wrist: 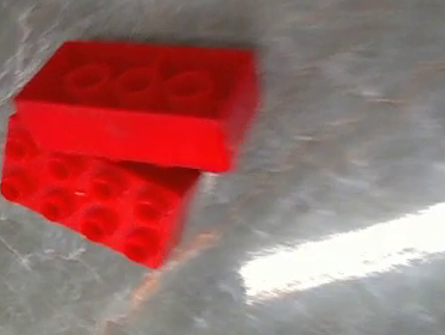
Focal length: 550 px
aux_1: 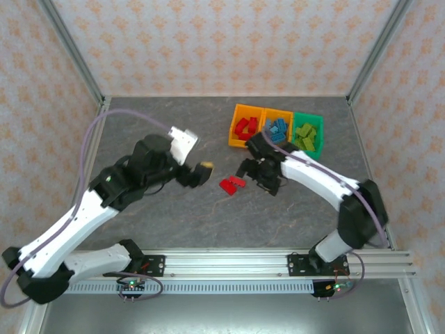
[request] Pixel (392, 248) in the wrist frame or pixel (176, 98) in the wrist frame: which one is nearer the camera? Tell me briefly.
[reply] Pixel (176, 98) in the wrist frame.
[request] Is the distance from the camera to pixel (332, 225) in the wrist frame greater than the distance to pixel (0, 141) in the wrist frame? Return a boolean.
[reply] False
